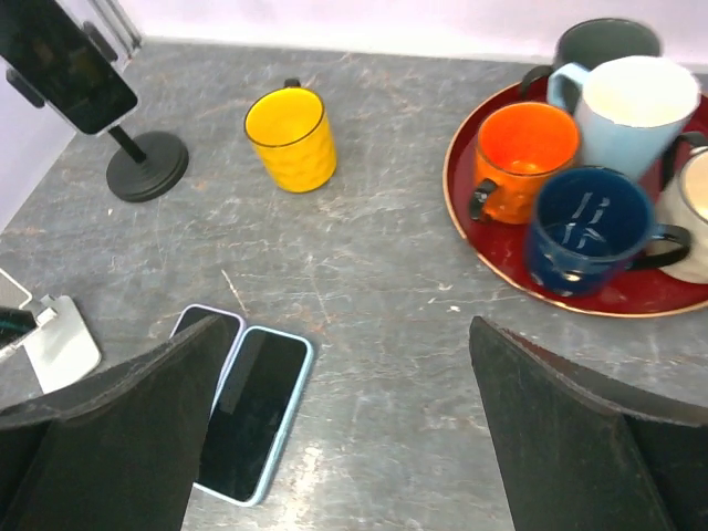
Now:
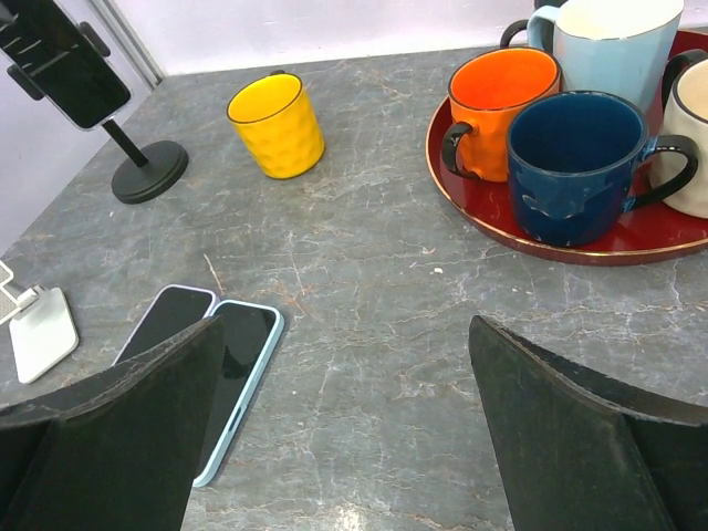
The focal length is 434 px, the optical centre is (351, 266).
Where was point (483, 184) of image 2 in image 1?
[495, 223]
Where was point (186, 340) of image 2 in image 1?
on the gripper
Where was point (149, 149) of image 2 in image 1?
[145, 141]
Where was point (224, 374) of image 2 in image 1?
[262, 402]
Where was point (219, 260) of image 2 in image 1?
[239, 278]
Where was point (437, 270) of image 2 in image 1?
[453, 308]
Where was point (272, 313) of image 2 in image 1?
[303, 343]
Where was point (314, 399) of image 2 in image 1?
[348, 427]
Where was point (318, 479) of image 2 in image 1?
[357, 500]
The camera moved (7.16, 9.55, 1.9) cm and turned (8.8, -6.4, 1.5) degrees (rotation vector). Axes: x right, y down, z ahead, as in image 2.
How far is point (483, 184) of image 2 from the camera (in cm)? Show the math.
Same point in image 1: (495, 223)
Lens distortion: small
With the camera's turn undone = (495, 223) rotated by (-8.8, 6.4, -1.5) degrees = (550, 285)
Shift in y = 285 - 184 = 101 px
Pixels from centre = 285 - 266 = 19 px
Depth = (focal length · move down - pixels from centre · move ahead) / shift = (434 · 9.55 - 19 · 1.9) / 101 = (4144.7 - 36.1) / 101 = 4108.6 / 101 = 40.7 cm
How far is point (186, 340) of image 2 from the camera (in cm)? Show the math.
Same point in image 1: it moves with the camera, so can't triangulate
Depth ≈ 11.8 cm
